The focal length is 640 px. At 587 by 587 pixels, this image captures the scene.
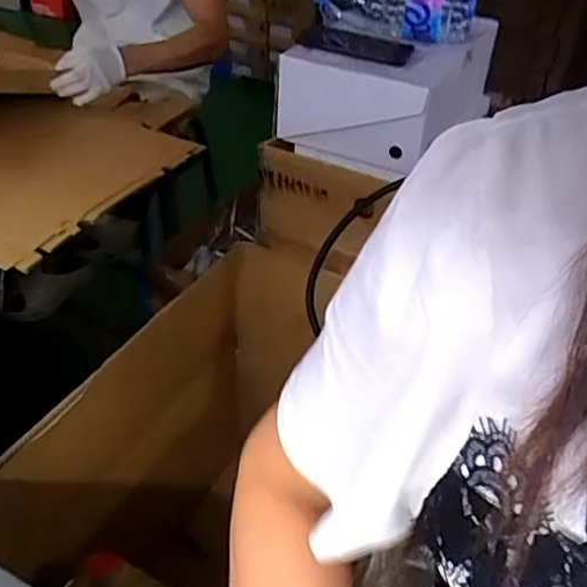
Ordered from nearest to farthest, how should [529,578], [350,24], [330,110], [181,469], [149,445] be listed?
[529,578], [330,110], [350,24], [149,445], [181,469]

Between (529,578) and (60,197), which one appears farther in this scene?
(60,197)

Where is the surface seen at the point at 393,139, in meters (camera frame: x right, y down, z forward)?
(0.134, -0.207, 0.863)

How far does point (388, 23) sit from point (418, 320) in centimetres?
87.5

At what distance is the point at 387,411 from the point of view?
0.26 m

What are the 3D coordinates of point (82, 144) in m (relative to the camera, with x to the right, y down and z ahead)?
(-0.345, -0.244, 1.056)

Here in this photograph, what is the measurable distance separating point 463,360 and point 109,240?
4.938ft

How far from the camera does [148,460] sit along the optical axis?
1.12m

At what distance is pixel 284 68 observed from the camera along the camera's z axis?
2.944ft

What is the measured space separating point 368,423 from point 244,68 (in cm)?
272.6

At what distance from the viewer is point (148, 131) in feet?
3.63

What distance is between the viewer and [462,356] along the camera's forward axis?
0.23m

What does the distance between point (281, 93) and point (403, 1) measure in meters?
0.25

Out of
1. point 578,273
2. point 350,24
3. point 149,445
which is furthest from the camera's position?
point 149,445

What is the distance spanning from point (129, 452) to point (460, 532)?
0.88m

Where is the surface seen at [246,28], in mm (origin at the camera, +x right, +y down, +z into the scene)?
(-185, -1034, 2507)

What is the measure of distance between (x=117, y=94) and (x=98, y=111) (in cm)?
9.9

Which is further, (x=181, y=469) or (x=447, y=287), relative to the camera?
(x=181, y=469)

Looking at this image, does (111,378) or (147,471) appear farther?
(147,471)

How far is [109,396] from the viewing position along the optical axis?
91.2 cm

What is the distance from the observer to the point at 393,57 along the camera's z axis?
93.6 centimetres

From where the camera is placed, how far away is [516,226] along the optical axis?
20.1 cm

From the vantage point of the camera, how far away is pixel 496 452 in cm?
22.9
